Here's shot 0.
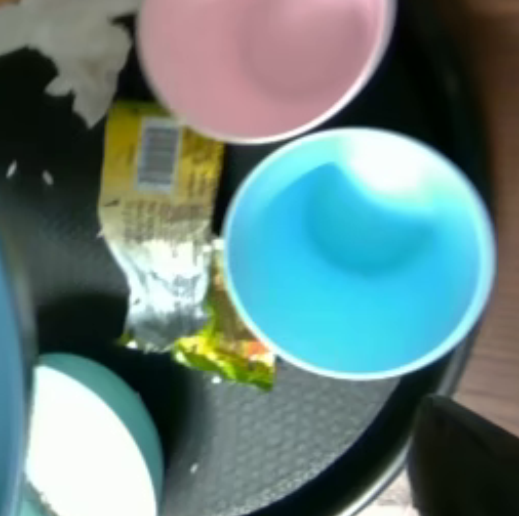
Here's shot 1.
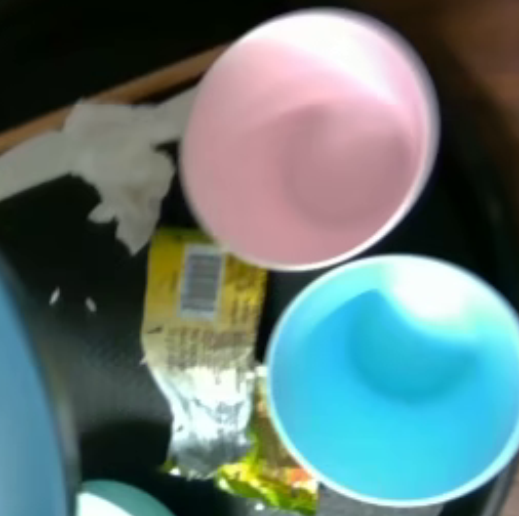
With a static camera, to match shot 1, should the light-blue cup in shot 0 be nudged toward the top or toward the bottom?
toward the bottom
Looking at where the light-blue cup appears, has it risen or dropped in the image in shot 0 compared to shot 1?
risen
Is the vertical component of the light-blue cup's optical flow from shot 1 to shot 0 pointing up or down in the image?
up
